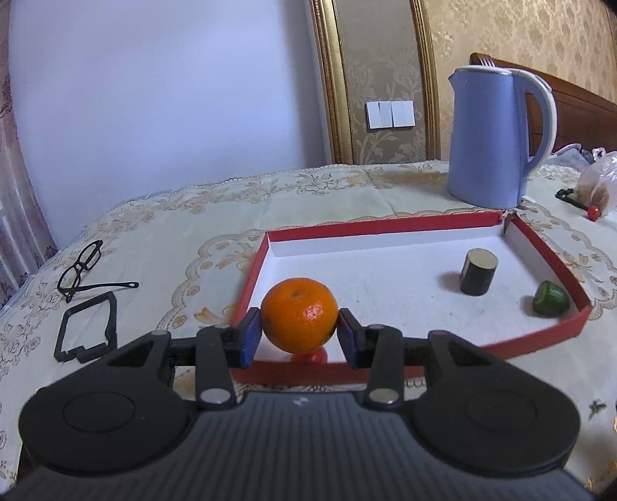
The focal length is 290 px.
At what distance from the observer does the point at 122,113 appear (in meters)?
0.779

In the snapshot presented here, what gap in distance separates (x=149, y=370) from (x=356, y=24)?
99.6 centimetres

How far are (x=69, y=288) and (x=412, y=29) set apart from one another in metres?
1.149

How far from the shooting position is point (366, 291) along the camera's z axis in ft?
0.899

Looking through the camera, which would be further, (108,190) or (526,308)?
(108,190)

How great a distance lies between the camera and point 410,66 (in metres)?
0.783

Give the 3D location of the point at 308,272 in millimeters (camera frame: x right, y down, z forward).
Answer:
(8, 30, 316)

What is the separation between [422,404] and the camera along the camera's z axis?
2.17 inches

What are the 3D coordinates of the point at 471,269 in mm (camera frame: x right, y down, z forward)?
(158, 23, 234)

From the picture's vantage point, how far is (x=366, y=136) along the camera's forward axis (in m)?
0.878

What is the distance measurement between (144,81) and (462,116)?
3.067 feet

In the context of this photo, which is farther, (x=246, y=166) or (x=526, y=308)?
(x=246, y=166)

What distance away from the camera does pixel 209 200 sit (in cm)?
57.6

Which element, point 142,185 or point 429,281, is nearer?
point 429,281

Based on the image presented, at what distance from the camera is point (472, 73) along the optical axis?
32.7cm

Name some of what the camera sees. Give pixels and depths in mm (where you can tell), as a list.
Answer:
- orange (300, 315): 132 mm
- green fruit (551, 298)
- red-walled tray (543, 250): 234 mm
- dark cylinder (479, 271): 228 mm

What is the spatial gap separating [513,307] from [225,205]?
497mm

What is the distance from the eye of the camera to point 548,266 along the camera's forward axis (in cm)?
22.3
